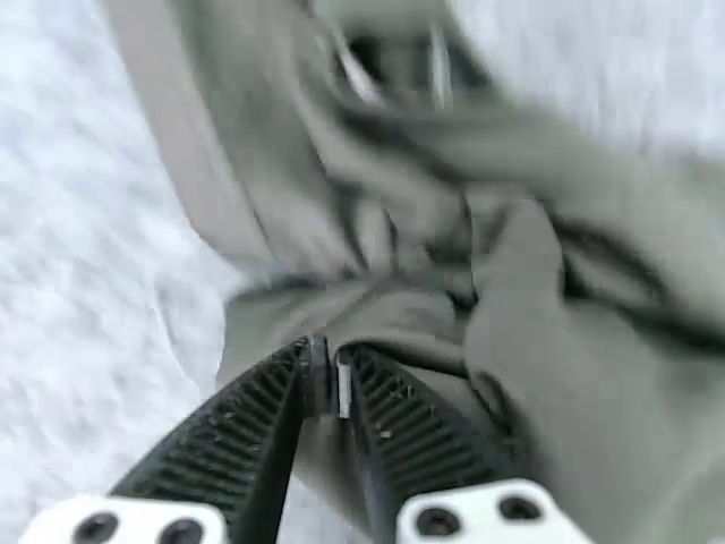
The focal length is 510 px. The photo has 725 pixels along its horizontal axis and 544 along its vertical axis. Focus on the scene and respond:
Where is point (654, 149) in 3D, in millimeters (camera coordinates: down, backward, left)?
(-40, -175, -103)

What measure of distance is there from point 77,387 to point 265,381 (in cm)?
7.6

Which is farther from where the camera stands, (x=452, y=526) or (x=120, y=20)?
(x=120, y=20)

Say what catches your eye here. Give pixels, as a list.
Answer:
- pale tag (342,387)
- dark olive shirt (544,285)

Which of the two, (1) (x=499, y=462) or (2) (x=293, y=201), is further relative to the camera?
(2) (x=293, y=201)

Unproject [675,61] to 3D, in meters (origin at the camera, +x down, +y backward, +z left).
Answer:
(-0.070, -0.176, -0.112)

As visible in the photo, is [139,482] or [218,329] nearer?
[139,482]

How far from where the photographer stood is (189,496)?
0.260 feet

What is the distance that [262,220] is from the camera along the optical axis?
0.498 ft

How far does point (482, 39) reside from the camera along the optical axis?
0.546ft

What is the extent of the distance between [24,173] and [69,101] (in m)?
0.03

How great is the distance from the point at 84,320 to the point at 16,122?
0.06 meters

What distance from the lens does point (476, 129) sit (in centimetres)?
15.5

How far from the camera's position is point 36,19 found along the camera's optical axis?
14.9 centimetres

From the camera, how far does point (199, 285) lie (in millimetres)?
158

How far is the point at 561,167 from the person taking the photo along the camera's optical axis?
0.15 m

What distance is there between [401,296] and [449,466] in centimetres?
6.8

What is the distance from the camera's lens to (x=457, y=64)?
6.30 inches
